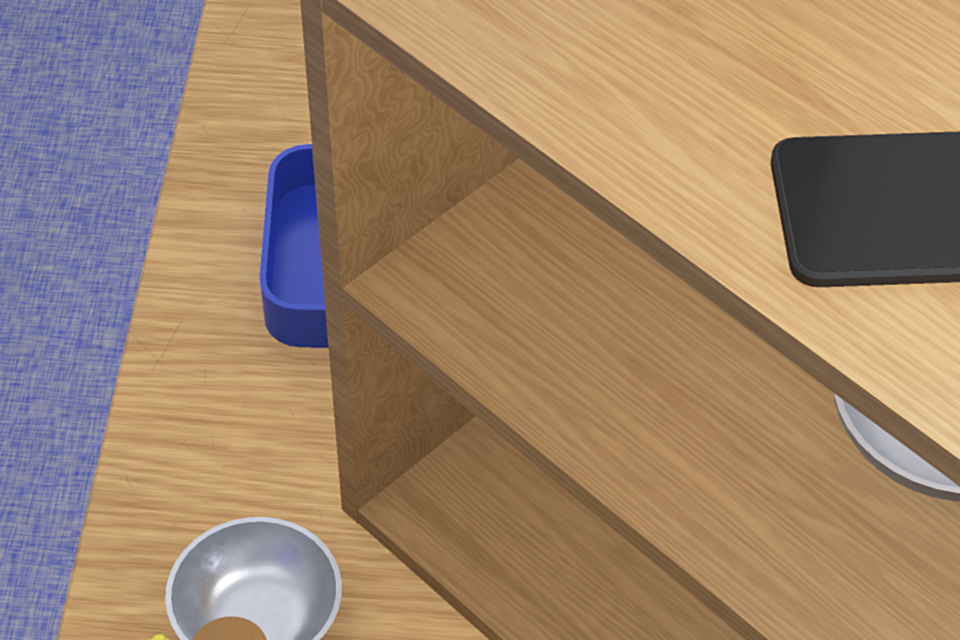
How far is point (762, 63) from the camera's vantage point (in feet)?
2.83

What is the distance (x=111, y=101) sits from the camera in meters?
2.30

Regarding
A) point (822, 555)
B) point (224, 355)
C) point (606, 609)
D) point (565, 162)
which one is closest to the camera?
point (565, 162)

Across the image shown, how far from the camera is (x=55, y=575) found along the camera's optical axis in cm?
193.6

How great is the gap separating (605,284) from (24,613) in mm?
1021

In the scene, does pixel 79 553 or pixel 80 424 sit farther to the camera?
pixel 80 424

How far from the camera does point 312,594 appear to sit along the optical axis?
1.17 meters

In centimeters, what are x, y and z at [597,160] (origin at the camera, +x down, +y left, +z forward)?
(-6.2, -4.6, 83.1)

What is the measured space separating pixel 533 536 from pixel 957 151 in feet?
1.45

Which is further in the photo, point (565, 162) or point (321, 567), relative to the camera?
point (321, 567)

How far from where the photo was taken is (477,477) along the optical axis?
47.90 inches

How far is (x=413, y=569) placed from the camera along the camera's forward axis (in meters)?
1.19

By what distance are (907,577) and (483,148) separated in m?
0.30

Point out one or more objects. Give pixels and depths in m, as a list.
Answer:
- bowl (256, 580): 1.185 m

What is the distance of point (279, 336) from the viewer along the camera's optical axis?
128.9 centimetres

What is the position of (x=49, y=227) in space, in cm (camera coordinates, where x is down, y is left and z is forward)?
(-9.5, 44.2, 219.2)

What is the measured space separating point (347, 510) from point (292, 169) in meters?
0.25

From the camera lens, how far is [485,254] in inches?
41.73
